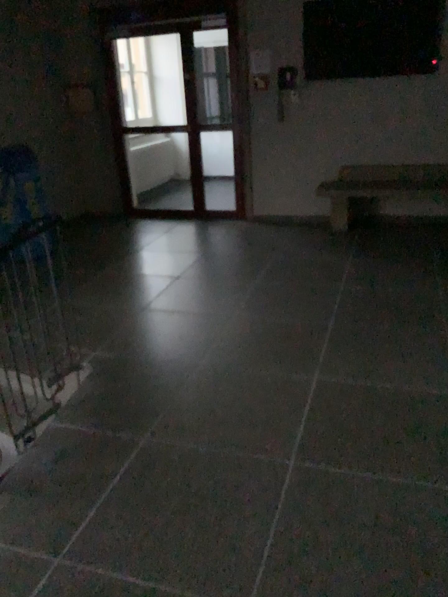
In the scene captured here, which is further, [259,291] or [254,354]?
[259,291]

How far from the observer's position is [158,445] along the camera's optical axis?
2260 millimetres

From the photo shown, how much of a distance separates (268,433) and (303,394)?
0.37m

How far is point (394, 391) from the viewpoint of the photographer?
2514 millimetres

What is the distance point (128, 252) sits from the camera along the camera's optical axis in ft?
16.3

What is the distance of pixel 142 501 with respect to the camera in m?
1.96

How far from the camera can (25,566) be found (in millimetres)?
1708

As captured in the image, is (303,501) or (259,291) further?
(259,291)

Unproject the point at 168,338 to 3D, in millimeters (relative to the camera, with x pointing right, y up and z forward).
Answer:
(-352, -296, 3223)

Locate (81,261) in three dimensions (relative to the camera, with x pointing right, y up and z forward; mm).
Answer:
(-1353, 295, 4816)

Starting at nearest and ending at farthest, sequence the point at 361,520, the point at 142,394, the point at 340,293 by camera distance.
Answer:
the point at 361,520 → the point at 142,394 → the point at 340,293

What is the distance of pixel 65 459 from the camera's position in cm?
221

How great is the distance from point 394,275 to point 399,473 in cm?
227

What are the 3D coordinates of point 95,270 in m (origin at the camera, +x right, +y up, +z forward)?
(-1.15, 0.19, 4.53)

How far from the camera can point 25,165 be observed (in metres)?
4.78

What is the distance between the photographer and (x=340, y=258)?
4414mm

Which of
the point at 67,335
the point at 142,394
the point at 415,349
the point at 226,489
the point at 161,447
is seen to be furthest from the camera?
the point at 67,335

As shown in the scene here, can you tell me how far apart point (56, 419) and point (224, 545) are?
1158 mm

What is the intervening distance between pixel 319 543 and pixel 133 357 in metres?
1.65

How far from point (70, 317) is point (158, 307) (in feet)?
2.10

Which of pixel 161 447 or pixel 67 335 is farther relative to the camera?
pixel 67 335

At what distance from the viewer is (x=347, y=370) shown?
108 inches

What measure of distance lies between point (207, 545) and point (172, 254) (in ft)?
10.8
